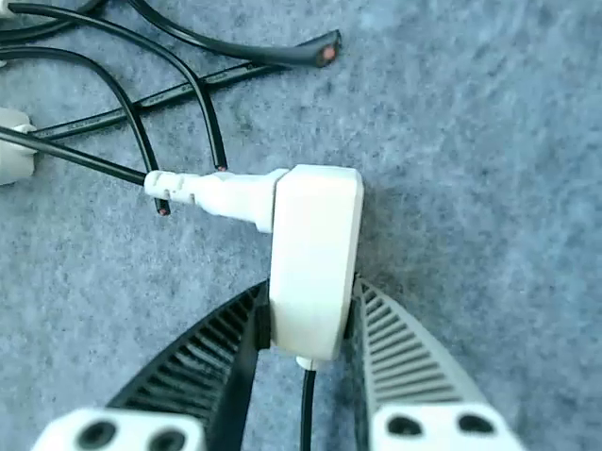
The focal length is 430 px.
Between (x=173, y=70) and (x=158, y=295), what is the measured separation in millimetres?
88

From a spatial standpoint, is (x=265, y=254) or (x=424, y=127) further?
(x=265, y=254)

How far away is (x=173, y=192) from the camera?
0.136m

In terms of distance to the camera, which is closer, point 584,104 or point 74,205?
point 584,104

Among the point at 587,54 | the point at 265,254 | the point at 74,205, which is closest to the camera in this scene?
the point at 587,54

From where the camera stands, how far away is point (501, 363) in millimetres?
132

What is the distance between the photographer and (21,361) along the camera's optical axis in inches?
8.23

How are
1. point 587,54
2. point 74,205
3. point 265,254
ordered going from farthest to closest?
1. point 74,205
2. point 265,254
3. point 587,54

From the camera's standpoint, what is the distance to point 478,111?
0.413 ft

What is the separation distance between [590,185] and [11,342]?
25.0cm

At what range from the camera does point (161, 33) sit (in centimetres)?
15.8

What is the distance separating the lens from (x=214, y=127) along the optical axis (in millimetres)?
145

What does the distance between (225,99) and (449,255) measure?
0.094 metres

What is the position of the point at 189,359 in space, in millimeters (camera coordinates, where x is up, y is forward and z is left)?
(-29, 92, 24)

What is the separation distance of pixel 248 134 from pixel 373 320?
0.081 meters

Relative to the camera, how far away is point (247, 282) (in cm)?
15.8

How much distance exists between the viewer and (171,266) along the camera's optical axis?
0.554 feet

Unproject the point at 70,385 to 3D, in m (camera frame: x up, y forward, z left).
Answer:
(-0.074, 0.199, 0.107)

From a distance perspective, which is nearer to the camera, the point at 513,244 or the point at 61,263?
the point at 513,244

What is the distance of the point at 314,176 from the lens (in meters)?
0.113

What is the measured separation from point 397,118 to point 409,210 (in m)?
0.029

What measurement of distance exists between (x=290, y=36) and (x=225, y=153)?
0.046 m

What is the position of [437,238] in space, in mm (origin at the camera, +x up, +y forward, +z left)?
(-4, 134, -43)
